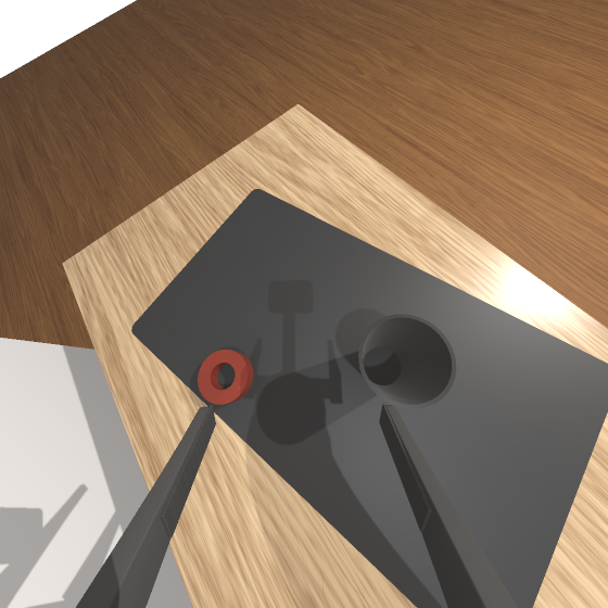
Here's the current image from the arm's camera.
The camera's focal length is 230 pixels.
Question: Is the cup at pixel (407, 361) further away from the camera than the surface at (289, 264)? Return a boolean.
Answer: false

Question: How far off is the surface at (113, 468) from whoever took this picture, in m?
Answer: The camera is 0.452 m from the surface at (113, 468).

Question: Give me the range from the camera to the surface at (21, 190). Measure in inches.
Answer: Its depth is about 68.7 in.

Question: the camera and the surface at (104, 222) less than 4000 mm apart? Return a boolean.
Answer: true

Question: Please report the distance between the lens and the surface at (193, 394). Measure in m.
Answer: It's roughly 0.293 m from the lens.

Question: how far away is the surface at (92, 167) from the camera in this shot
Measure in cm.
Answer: That's 171.3 cm.

